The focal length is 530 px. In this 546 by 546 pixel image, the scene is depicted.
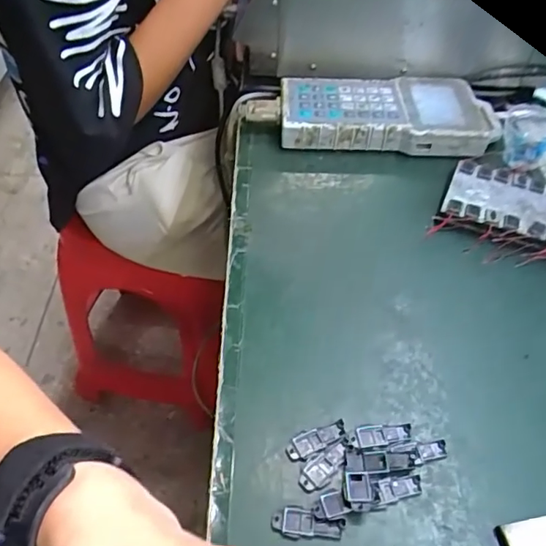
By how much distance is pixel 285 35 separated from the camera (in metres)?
0.562

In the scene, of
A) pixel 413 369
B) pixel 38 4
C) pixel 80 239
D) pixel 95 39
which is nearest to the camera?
pixel 413 369

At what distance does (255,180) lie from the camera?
50.9 centimetres

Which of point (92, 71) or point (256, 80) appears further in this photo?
point (256, 80)

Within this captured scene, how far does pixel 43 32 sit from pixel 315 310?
0.358 meters

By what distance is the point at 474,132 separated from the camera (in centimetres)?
52.0

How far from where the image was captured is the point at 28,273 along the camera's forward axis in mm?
1373

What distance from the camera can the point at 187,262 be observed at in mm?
750

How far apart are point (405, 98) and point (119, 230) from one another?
41.6 cm

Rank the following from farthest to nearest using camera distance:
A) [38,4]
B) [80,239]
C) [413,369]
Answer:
1. [80,239]
2. [38,4]
3. [413,369]

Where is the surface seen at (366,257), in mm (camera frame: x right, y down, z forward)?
(78, -13, 446)

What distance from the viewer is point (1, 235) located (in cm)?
139.9

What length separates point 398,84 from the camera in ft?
1.882

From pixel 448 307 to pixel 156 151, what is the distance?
43.7 cm

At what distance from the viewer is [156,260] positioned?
2.512 feet

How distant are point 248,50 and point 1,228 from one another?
3.523 ft

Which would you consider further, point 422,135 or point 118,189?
point 118,189

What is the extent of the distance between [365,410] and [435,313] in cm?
11.0

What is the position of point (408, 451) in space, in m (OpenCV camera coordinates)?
(0.084, 0.110, 0.330)

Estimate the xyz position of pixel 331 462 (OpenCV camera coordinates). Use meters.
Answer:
(0.035, 0.114, 0.322)

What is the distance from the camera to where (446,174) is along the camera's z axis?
514 millimetres

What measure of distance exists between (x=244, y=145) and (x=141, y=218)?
0.728ft

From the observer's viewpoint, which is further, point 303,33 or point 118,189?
point 118,189
